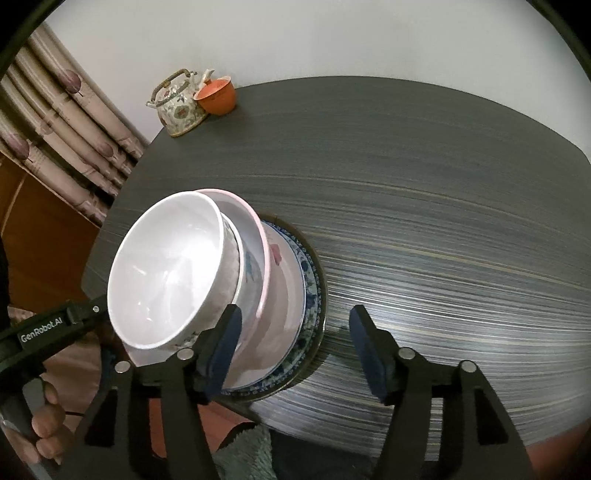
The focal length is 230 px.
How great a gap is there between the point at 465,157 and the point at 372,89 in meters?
0.214

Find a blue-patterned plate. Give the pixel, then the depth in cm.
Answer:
(308, 281), 19.6 cm

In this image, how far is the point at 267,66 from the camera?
1.264 feet

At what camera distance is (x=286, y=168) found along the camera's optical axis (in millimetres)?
287

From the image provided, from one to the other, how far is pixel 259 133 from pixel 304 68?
213mm

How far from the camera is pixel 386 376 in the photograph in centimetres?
6.6

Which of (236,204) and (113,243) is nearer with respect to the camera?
(236,204)

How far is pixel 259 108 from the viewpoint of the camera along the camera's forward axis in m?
0.377

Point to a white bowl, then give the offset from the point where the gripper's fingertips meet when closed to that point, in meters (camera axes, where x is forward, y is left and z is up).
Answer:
(170, 266), offset (0.041, 0.104, 0.022)

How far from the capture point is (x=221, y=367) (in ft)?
0.260

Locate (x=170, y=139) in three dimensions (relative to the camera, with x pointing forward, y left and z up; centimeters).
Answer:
(43.8, 29.3, 26.0)

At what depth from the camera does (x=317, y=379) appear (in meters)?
0.179

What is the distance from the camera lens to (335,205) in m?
0.244

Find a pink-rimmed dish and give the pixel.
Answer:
[259, 236]

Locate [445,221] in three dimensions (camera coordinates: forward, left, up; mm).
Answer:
(202, -160, 29)

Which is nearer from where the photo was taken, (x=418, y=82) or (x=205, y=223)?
(x=205, y=223)

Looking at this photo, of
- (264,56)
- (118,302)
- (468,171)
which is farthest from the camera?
(264,56)

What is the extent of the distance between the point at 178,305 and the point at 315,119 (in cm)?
31.9

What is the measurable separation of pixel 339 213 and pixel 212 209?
0.477 ft

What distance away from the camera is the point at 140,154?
73.6 cm
